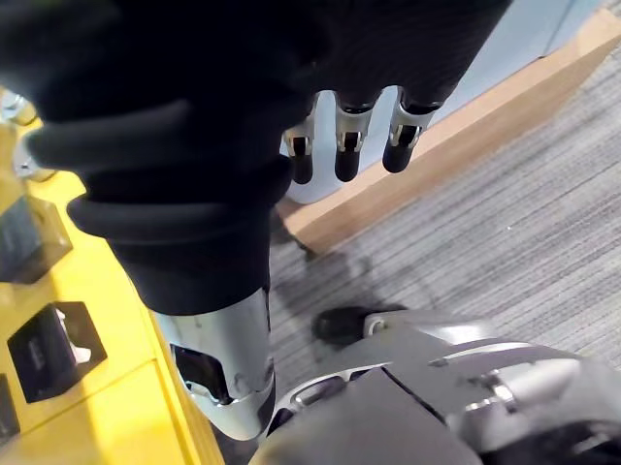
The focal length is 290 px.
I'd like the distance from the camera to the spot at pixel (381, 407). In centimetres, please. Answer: Roughly 10 centimetres.
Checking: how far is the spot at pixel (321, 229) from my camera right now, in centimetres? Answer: Roughly 45 centimetres.
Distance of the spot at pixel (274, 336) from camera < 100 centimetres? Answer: Yes.
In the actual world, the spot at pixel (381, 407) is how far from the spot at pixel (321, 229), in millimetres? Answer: Roughly 353 millimetres.
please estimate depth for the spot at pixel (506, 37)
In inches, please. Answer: Roughly 11 inches.
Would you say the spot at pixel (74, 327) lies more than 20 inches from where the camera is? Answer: No.
